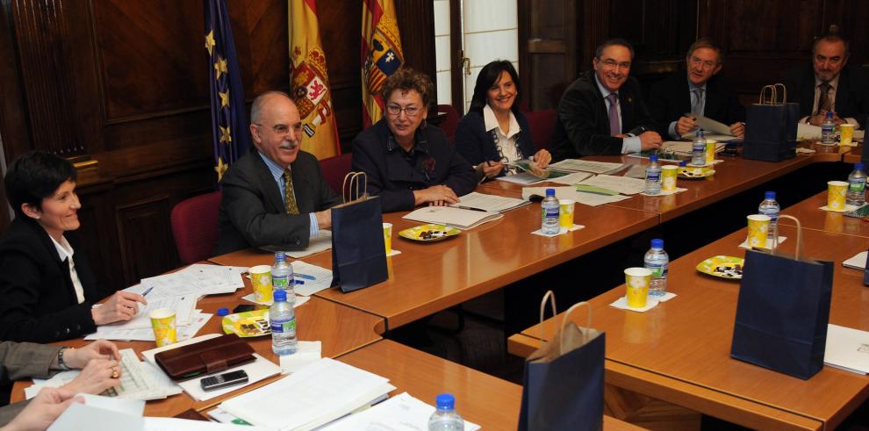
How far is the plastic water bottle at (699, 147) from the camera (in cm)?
402.3
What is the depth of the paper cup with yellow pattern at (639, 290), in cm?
228.5
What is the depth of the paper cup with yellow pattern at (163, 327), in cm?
212.1
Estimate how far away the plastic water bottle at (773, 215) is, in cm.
291.2
